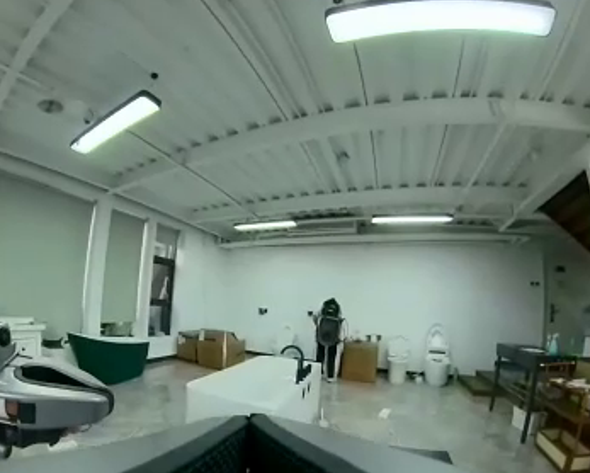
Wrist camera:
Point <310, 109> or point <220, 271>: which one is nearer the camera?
point <310, 109>
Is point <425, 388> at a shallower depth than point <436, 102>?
no
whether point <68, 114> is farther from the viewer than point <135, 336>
no
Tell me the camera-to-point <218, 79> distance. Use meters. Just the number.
1.98
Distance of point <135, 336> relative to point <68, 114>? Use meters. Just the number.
3.66
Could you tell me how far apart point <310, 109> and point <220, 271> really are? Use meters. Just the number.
4.59
